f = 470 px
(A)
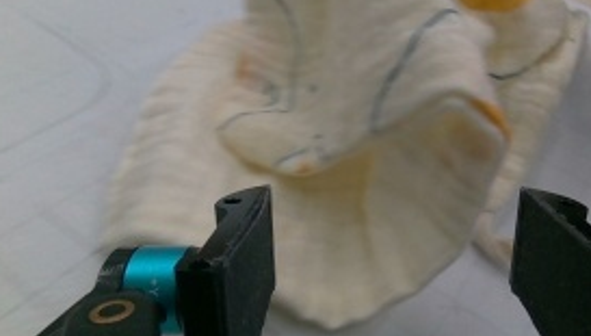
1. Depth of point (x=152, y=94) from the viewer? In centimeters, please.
19.5 centimetres
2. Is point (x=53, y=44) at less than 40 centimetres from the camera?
yes
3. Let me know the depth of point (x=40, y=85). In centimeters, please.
20.2 centimetres
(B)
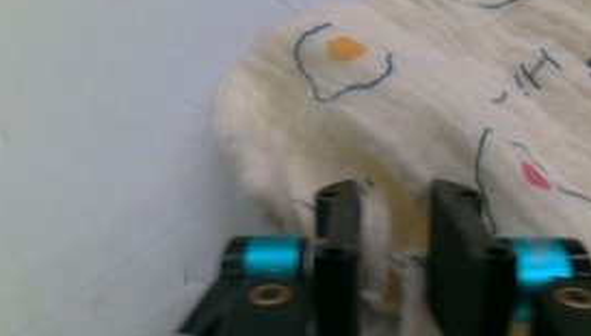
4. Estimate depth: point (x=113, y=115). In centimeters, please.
14.2 centimetres
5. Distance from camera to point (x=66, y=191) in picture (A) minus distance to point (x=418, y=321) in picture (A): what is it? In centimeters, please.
2.3 centimetres
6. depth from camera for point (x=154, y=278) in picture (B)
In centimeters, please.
11.4 centimetres
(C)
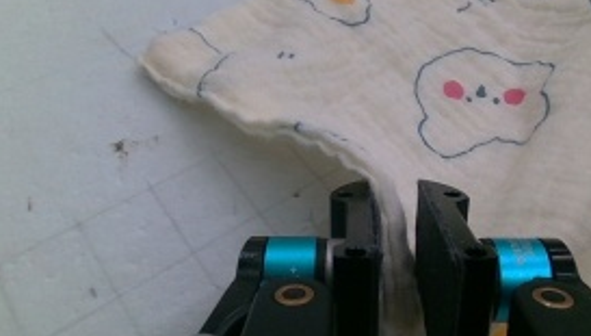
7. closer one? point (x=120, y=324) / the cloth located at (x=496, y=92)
point (x=120, y=324)
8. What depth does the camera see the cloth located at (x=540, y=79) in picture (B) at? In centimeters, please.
13.3 centimetres
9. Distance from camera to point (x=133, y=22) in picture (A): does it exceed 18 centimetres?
yes
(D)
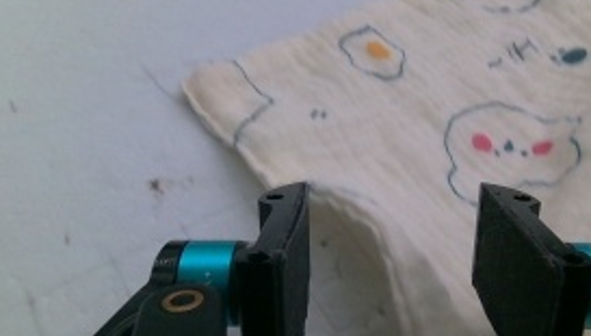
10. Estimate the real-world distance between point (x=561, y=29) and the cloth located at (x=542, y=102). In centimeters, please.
6.1 centimetres
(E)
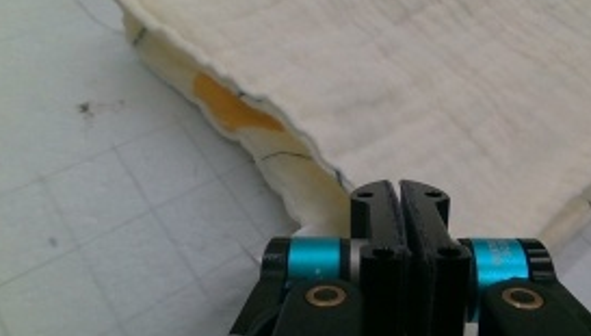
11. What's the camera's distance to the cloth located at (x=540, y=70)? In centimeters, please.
17.7 centimetres
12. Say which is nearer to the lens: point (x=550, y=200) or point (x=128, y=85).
point (x=550, y=200)
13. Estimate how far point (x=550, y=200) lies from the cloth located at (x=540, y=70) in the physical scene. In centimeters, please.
7.1 centimetres
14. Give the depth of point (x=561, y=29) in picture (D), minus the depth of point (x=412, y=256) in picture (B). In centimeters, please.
12.2 centimetres
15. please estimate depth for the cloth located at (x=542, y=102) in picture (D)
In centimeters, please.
18.0 centimetres
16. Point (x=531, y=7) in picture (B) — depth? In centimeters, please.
15.3 centimetres
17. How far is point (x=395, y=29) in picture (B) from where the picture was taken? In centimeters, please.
14.9 centimetres
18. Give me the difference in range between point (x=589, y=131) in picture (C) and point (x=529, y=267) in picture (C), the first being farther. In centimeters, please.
5.4 centimetres
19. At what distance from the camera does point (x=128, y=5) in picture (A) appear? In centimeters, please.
25.8 centimetres
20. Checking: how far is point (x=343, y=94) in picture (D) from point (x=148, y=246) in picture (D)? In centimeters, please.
8.8 centimetres
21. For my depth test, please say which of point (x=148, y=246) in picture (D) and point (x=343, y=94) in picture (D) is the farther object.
point (x=343, y=94) in picture (D)
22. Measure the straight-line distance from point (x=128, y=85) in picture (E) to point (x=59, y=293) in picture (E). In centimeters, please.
6.9 centimetres
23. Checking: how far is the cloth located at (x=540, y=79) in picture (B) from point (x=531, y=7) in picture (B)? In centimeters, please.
3.5 centimetres
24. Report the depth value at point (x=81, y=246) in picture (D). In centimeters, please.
13.2 centimetres
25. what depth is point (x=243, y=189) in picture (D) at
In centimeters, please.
14.7 centimetres
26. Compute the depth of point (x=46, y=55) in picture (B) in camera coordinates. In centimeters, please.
15.6 centimetres
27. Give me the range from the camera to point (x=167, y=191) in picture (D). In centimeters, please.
14.5 centimetres
